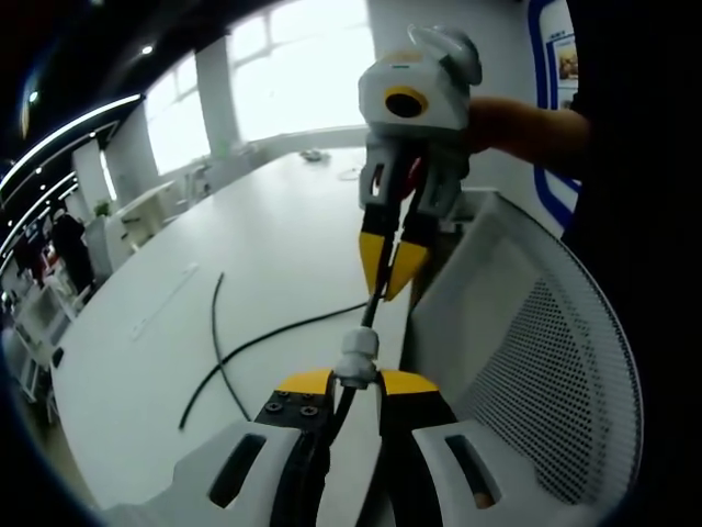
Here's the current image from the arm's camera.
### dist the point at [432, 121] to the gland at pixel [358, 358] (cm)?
15.0

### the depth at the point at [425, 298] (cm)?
34.8

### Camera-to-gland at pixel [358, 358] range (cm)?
11.3

